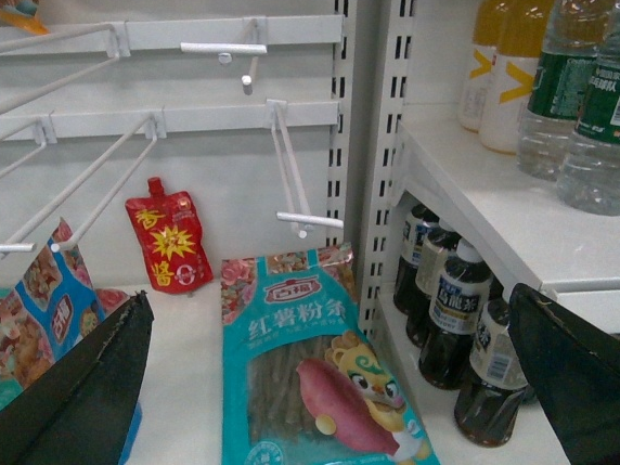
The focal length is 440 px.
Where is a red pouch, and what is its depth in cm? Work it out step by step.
Position in the image: (168, 236)
Edge pixels: (140, 244), (200, 224)
Size in pixels = √((200 − 140)² + (244 − 224)²) = 63 px
True size ≈ 9.1 cm
Distance from the camera = focal length × true size / size in pixels = 440 × 9.1 / 63 = 63.6 cm
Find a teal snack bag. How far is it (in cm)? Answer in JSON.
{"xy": [306, 378], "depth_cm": 45.6}
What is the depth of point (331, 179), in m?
0.630
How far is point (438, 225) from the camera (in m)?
0.576
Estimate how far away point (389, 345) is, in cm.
66.0
